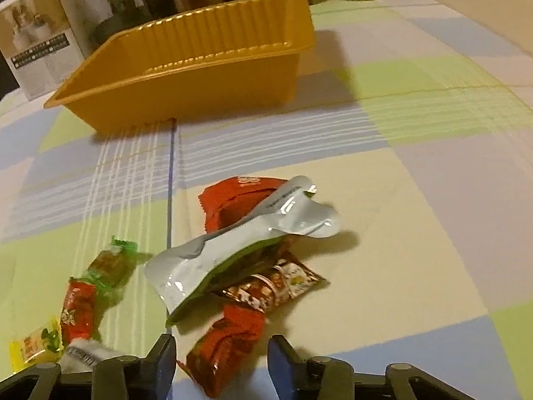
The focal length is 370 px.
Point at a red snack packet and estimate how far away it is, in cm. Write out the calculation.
Position in the image: (225, 202)
Endpoints: (204, 212), (280, 179)
Span in the image = √((280 − 204)² + (212 − 179)²) = 83 px
Real span ≈ 5.4 cm
Distance = focal length × real span ÷ span in the image = 370 × 5.4 ÷ 83 = 24.1 cm
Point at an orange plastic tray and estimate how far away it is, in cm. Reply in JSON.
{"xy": [222, 65], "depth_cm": 27.5}
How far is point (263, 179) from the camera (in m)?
0.232
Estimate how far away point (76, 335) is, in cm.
20.9
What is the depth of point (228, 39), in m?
0.421
